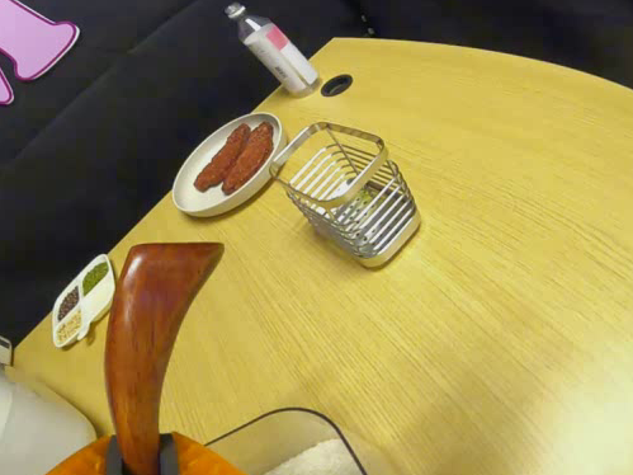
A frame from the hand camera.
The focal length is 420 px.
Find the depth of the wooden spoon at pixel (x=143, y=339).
Roughly 9.5 centimetres
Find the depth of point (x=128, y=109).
Roughly 66.2 centimetres
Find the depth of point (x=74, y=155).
Roughly 63.5 centimetres
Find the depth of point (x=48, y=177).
Roughly 61.9 centimetres
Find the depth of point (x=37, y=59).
Roughly 52.6 centimetres
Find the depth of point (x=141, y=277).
Roughly 9.5 centimetres
